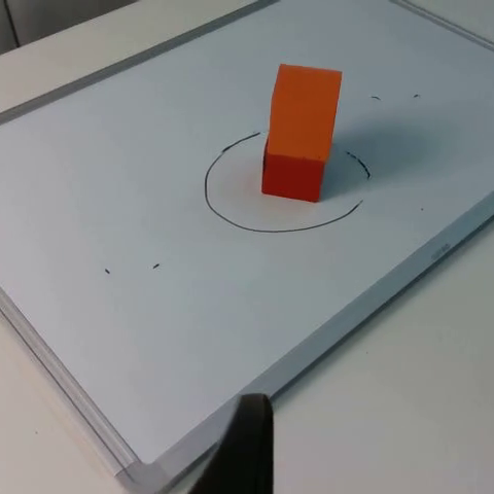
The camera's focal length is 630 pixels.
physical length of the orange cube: 4 inches.
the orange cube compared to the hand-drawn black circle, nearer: The orange cube.
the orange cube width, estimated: 2 inches.
